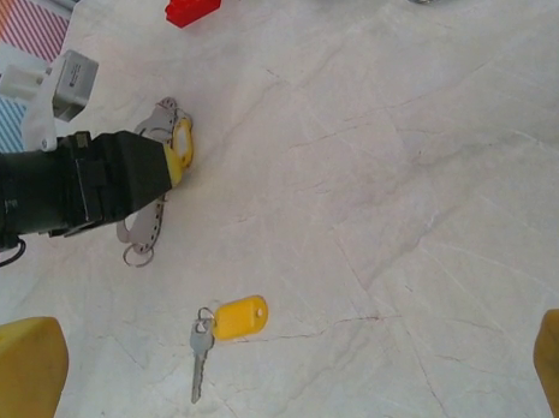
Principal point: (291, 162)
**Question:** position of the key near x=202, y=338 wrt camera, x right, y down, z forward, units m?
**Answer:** (-0.061, 0.121, 0.324)

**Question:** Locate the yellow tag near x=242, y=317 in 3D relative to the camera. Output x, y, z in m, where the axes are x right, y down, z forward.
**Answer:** (-0.031, 0.099, 0.301)

